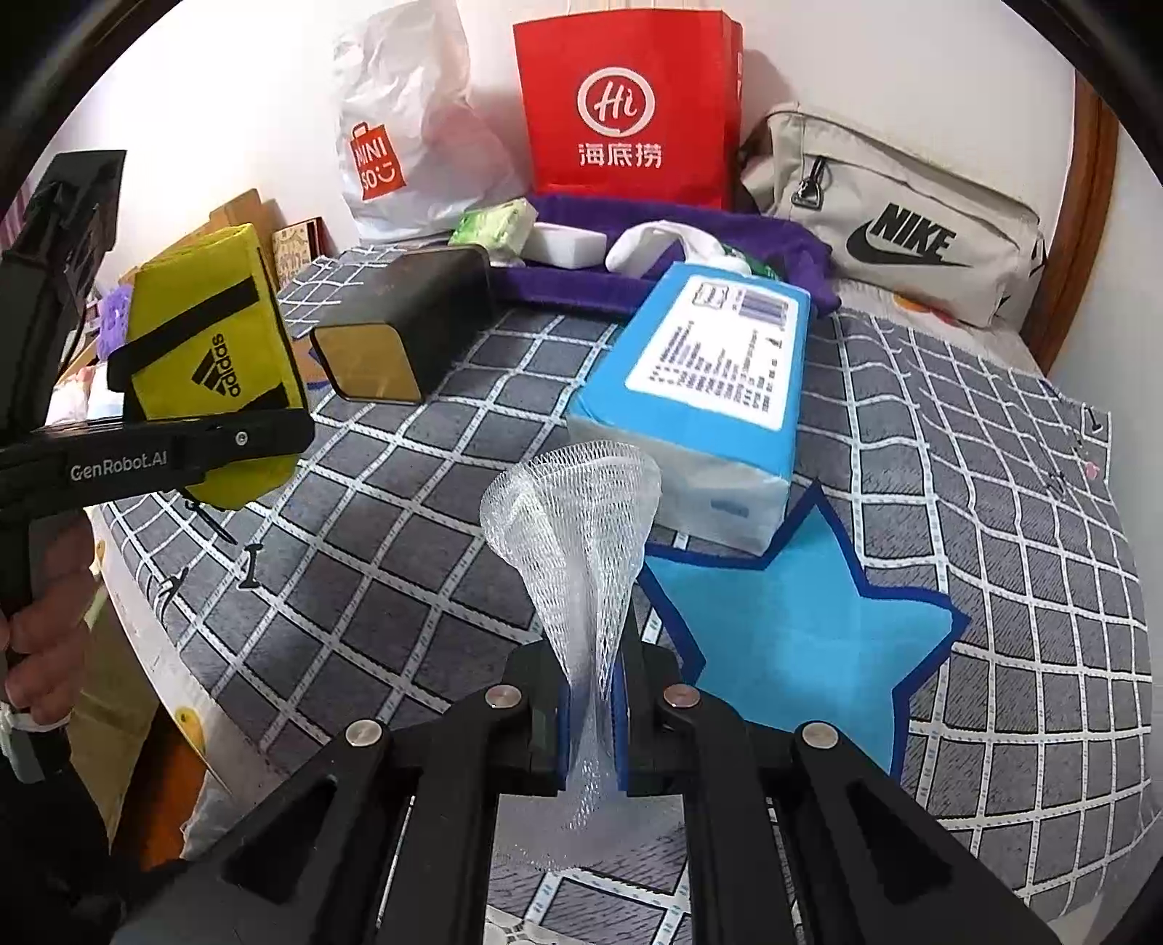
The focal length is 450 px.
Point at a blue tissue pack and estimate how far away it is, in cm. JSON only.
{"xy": [700, 381], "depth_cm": 17.3}
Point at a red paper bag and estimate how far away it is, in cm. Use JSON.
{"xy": [600, 113], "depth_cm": 34.8}
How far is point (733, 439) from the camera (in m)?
0.155
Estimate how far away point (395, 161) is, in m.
0.369
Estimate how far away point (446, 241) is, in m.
0.460
